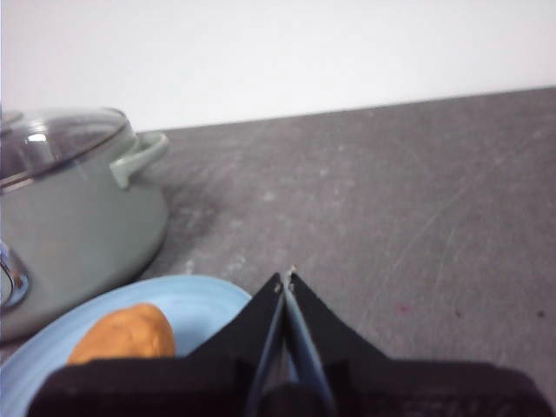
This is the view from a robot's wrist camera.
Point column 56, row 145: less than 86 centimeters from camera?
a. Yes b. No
a
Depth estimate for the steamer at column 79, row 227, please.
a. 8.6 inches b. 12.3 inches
b
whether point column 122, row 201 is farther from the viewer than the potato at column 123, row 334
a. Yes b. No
a
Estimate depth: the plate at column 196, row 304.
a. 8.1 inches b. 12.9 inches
b
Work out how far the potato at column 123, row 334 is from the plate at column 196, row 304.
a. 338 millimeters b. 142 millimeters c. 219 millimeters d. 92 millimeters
d
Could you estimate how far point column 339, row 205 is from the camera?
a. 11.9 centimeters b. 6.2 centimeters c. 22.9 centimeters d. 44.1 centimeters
d
